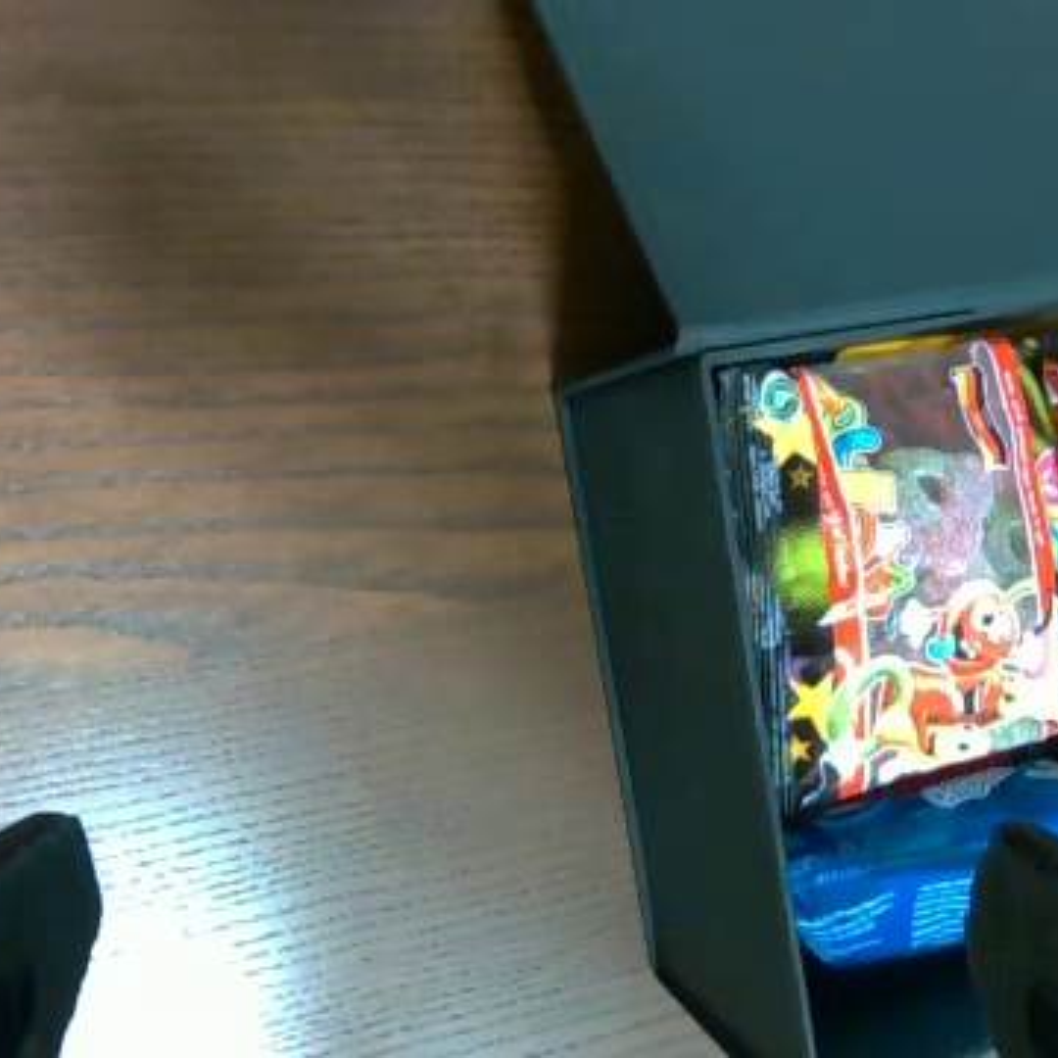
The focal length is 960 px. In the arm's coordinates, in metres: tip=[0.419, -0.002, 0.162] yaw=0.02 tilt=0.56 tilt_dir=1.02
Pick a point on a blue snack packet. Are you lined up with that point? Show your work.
Blue snack packet: at (880, 856)
Going straight down, the gripper lands at: (319, 657)
Error right in the picture ≈ 0.133 m
Error up in the picture ≈ -0.048 m
Picture right, in the arm's axes = (cos(yaw), sin(yaw)) = (cos(0.02), sin(0.02)) = (1.000, 0.020)
Picture up, in the arm's axes = (-sin(yaw), cos(yaw)) = (-0.020, 1.000)
Move = error right · picture right + error up · picture up = 0.133 · (1.000, 0.020) + (-0.048) · (-0.020, 1.000) = (0.134, -0.045) m
Goal = tip + move = (0.419, -0.002) + (0.134, -0.045) = (0.553, -0.047) m
Distance to move = √(0.134² + (-0.045)²) = 0.141 m
Lined up (within 0.02 m)? 0.141 ≥ 0.02, so no
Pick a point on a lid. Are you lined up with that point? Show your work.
Lid: at (891, 160)
Going straight down, the gripper lands at: (319, 657)
Error right in the picture ≈ 0.133 m
Error up in the picture ≈ 0.127 m
Picture right, in the arm's axes = (cos(yaw), sin(yaw)) = (cos(0.02), sin(0.02)) = (1.000, 0.020)
Picture up, in the arm's axes = (-sin(yaw), cos(yaw)) = (-0.020, 1.000)
Move = error right · picture right + error up · picture up = 0.133 · (1.000, 0.020) + 0.127 · (-0.020, 1.000) = (0.130, 0.130) m
Goal = tip + move = (0.419, -0.002) + (0.130, 0.130) = (0.549, 0.128) m
Distance to move = √(0.130² + 0.130²) = 0.184 m
Lined up (within 0.02 m)? 0.184 ≥ 0.02, so no
